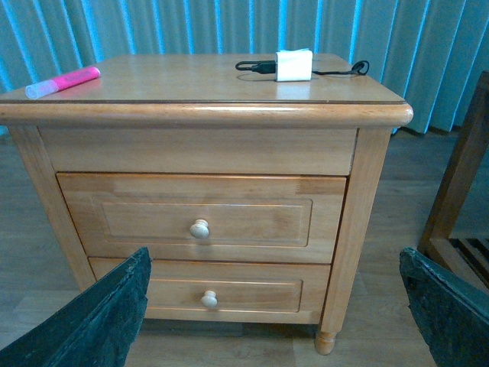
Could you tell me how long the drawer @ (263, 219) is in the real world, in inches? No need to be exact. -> 14 inches
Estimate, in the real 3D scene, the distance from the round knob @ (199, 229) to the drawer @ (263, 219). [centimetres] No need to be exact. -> 9 centimetres
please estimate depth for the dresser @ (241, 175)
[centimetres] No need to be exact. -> 38 centimetres
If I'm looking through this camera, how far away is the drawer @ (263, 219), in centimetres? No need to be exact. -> 41 centimetres
